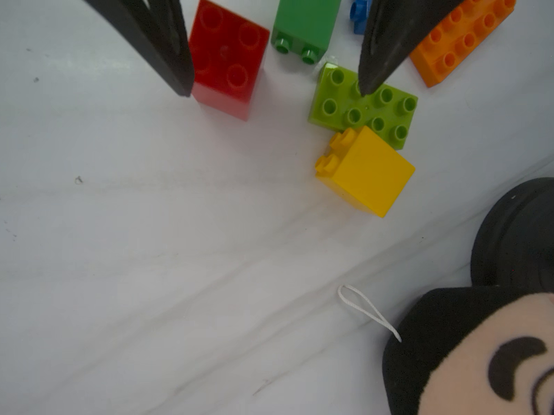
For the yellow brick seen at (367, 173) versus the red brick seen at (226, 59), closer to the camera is the red brick.
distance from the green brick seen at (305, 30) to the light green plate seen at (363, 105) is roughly 5.1 cm
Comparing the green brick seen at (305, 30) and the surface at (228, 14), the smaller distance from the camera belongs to the surface at (228, 14).
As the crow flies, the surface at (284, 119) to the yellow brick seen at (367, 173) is 5.9 cm.
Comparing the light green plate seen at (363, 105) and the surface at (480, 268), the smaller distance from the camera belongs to the light green plate seen at (363, 105).
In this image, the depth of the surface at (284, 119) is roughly 14.7 cm.
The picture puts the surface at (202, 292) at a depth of 15.5 cm.
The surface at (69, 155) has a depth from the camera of 13.3 cm.
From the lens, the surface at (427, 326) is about 13.9 cm away.
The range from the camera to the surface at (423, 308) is 15.5 cm.
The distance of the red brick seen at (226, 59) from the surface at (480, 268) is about 21.5 cm.
